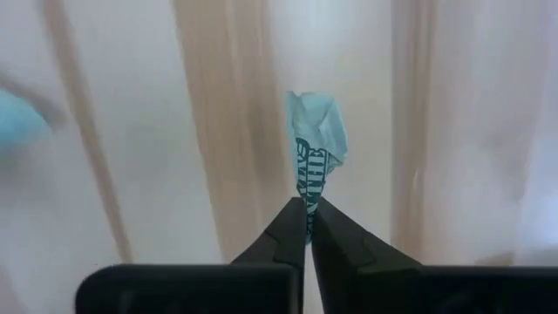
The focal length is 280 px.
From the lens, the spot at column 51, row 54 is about 10 cm away.
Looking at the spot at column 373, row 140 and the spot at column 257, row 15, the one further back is the spot at column 373, row 140.
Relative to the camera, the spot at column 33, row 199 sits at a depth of 11 cm.
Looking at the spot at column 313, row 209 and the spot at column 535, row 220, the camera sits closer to the spot at column 313, row 209.
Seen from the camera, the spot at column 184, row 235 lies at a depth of 13 cm.
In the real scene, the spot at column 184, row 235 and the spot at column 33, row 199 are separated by 6 cm, point to point.
